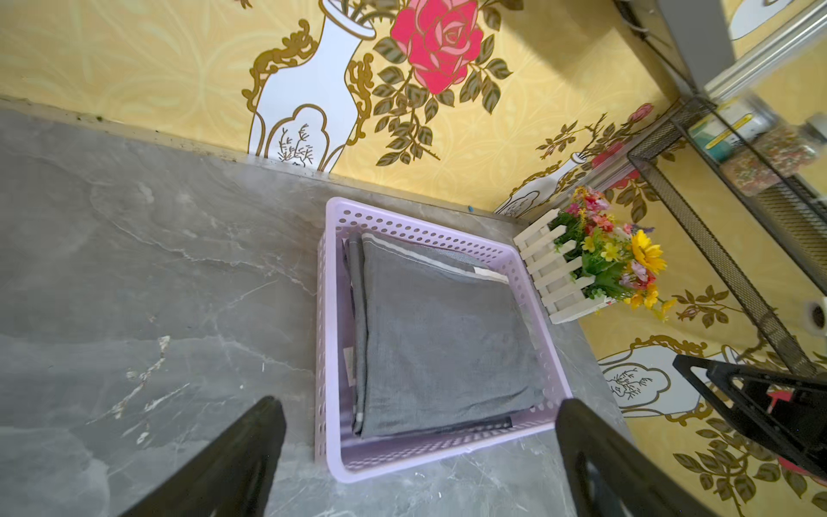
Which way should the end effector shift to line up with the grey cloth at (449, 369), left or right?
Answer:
With the gripper as reference, the grey cloth at (449, 369) sits to the right.
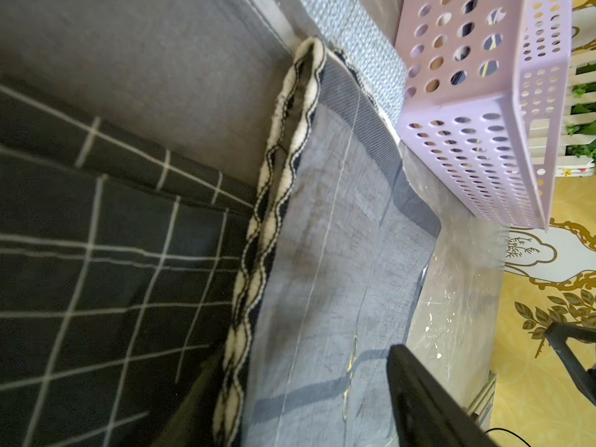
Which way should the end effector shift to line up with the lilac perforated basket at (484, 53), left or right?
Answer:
With the gripper as reference, the lilac perforated basket at (484, 53) sits to the right.
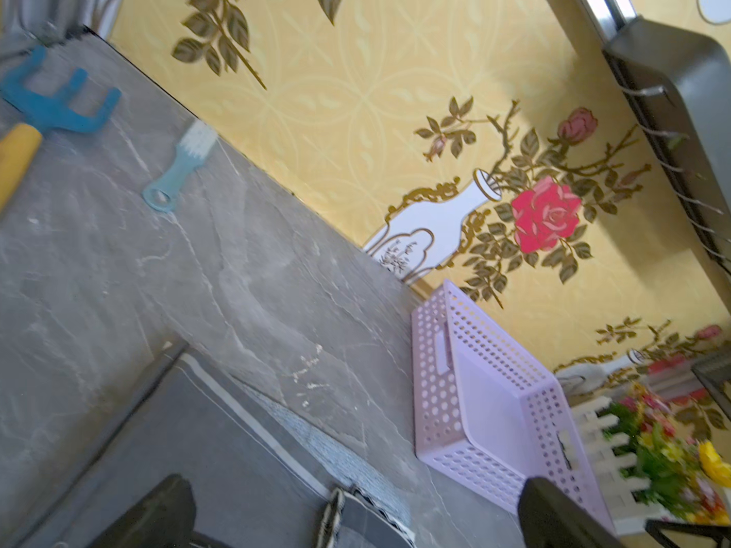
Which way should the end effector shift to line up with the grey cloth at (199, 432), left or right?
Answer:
With the gripper as reference, the grey cloth at (199, 432) sits to the left.
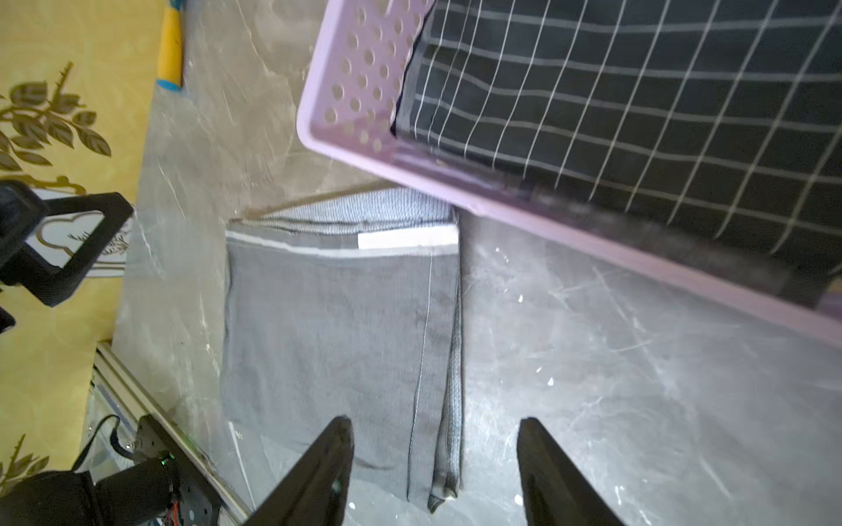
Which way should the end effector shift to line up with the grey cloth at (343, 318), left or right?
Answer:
With the gripper as reference, the grey cloth at (343, 318) sits to the left.
